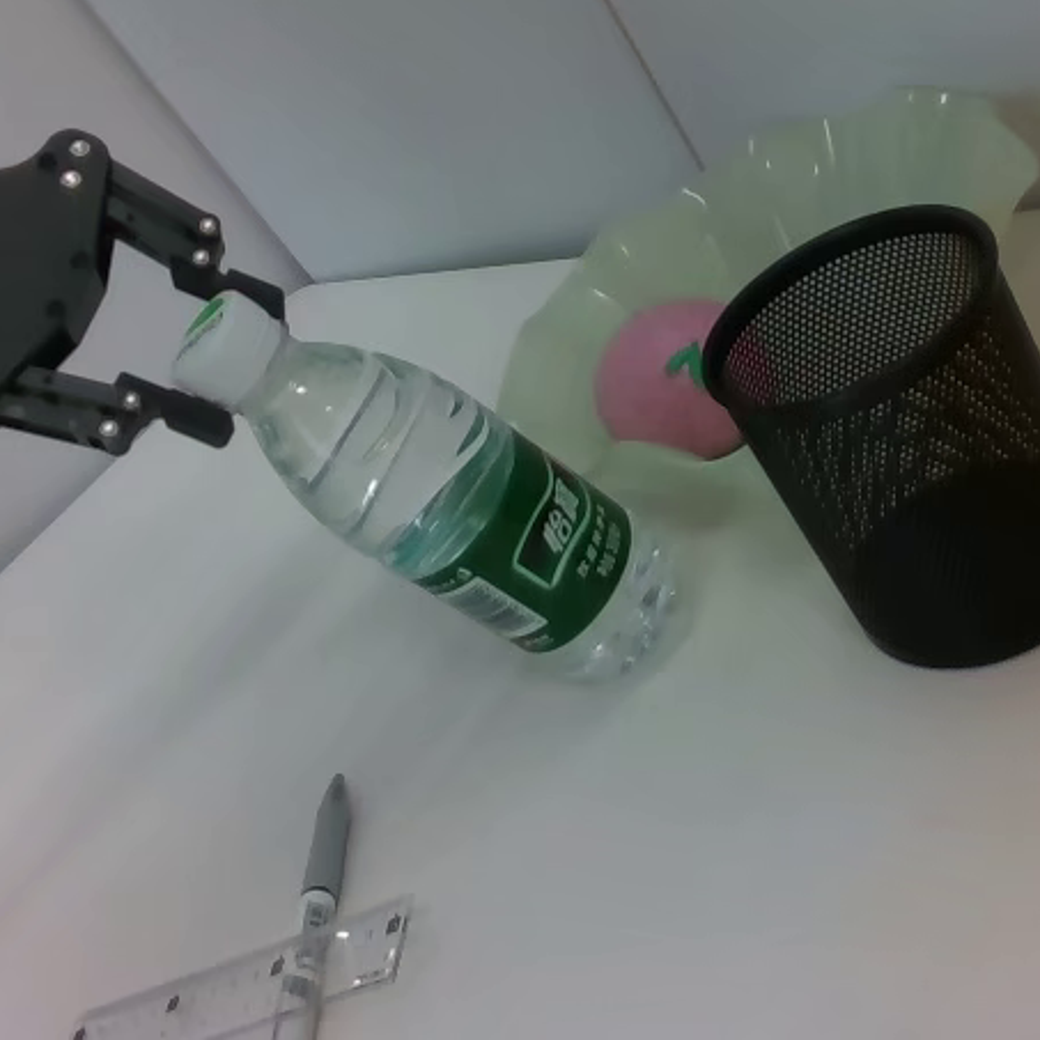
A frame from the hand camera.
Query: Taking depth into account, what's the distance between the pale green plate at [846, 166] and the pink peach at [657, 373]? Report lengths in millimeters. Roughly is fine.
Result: ~134 millimetres
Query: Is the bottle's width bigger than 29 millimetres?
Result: yep
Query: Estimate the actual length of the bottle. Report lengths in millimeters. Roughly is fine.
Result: ~184 millimetres
